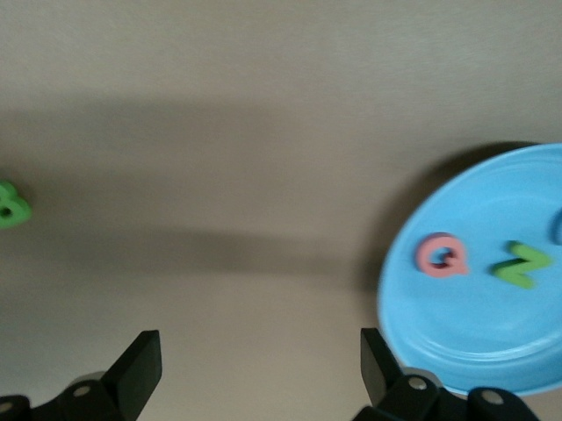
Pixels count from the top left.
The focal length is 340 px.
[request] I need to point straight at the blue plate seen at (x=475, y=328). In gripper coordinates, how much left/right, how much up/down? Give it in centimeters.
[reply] 16.3 cm to the right, then 4.4 cm down
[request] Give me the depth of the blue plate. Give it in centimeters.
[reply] roughly 26.5 cm
